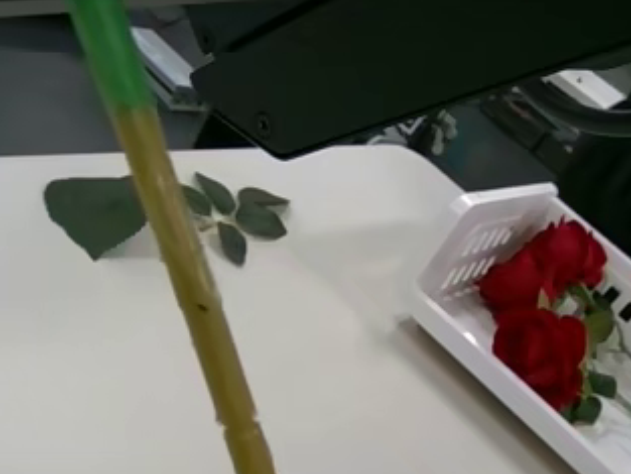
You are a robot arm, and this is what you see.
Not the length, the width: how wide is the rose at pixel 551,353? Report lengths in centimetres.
7.5 centimetres
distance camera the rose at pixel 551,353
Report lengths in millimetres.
663 millimetres
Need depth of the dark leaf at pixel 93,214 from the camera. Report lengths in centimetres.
55.8 centimetres
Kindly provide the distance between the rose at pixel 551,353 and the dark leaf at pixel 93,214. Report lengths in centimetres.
38.0 centimetres
